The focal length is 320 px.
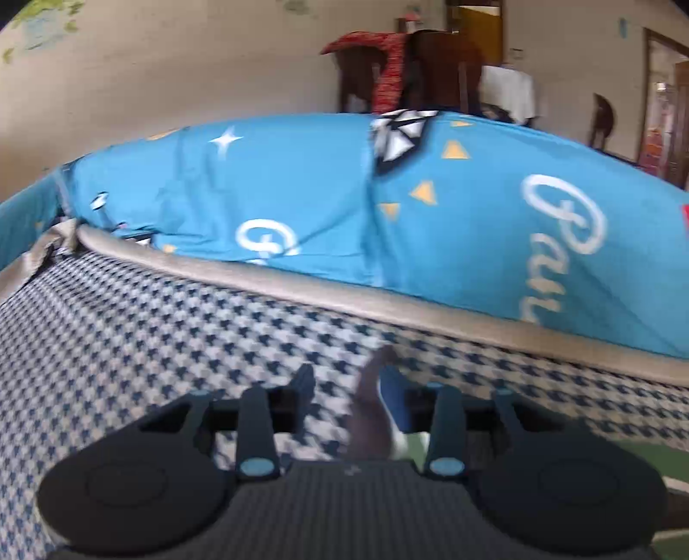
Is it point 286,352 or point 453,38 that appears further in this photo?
point 453,38

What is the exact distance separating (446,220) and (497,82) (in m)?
1.554

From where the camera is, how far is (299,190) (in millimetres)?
306

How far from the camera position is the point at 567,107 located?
97.24 inches

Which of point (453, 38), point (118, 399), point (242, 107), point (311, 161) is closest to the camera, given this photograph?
point (118, 399)

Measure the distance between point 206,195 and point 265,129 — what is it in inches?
4.31

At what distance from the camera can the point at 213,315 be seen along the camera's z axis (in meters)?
0.305

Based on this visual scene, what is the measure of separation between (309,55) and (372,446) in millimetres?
1753

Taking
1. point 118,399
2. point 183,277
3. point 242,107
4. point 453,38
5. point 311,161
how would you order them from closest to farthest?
point 118,399 → point 311,161 → point 183,277 → point 453,38 → point 242,107

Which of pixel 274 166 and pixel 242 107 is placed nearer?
pixel 274 166

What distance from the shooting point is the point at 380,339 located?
0.886 ft

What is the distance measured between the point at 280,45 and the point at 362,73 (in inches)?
16.87

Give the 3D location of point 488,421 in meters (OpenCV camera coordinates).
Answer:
(0.041, 0.037, 0.085)

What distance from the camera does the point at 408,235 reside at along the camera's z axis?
0.279 meters

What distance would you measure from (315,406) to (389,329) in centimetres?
9.6

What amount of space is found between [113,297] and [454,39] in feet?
4.355

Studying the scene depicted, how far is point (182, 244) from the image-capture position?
37.5 centimetres

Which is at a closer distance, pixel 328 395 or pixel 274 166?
pixel 328 395

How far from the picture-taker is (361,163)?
0.900 feet

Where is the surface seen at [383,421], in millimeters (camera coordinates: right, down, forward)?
(22, 84, 208)

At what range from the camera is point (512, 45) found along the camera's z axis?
2504 millimetres

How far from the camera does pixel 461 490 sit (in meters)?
0.052

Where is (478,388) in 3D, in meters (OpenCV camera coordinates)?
(0.097, 0.070, 0.225)
